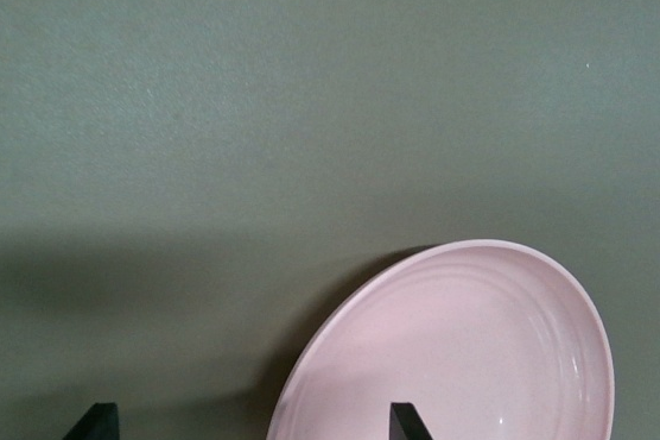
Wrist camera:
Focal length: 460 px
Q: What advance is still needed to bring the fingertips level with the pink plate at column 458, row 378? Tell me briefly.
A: The pink plate is 7.1 centimeters ahead.
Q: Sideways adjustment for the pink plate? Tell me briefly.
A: Just about 10.0 centimeters right.
